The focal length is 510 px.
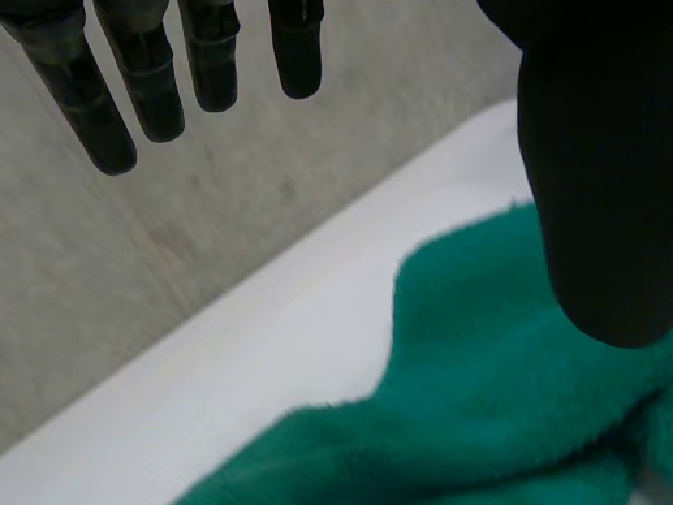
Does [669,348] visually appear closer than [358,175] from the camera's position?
Yes

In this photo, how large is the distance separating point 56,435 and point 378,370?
0.392 meters

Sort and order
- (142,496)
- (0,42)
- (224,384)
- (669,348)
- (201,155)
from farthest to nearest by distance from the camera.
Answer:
(201,155)
(0,42)
(224,384)
(142,496)
(669,348)

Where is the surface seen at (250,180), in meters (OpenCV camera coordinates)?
(-0.120, -0.100, 0.712)

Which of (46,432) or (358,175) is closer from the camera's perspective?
(46,432)

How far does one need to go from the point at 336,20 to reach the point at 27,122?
0.455 m

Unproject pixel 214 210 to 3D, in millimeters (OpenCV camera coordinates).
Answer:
(-165, -57, 684)

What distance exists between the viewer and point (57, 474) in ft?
1.448

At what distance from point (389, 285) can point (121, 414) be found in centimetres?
29.5

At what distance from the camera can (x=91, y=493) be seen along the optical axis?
0.384m

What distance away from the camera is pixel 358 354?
0.385m

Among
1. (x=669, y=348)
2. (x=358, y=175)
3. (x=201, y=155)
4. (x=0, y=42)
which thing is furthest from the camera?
(x=358, y=175)

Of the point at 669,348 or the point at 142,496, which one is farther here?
the point at 142,496

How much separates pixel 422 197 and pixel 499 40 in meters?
0.488

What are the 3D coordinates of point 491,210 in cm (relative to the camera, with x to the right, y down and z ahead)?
(15.2, -4.1, 51.5)

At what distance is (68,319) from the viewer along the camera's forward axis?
58.8cm

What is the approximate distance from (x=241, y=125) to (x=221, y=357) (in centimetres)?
34.2

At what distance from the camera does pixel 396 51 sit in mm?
841

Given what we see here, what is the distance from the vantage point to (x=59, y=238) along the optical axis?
58.1 cm

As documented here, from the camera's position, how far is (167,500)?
1.088ft

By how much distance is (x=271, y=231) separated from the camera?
732 mm

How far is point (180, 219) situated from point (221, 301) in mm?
120

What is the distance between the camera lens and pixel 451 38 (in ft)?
2.967
